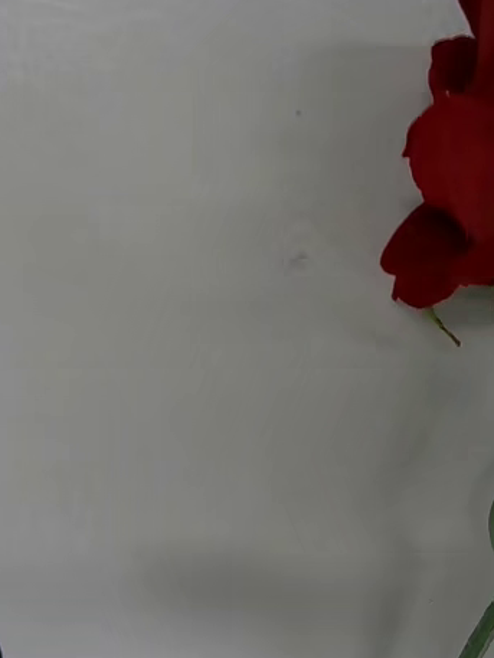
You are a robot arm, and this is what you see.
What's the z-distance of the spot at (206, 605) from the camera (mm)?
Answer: 186 millimetres
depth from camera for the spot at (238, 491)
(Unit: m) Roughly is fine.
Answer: 0.17 metres
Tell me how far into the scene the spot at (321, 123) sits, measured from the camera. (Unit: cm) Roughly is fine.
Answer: 15 centimetres
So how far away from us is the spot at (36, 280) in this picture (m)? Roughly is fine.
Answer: 0.16 metres
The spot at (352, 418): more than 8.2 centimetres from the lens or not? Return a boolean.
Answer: true
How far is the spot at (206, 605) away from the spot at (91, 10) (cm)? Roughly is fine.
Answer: 18 centimetres
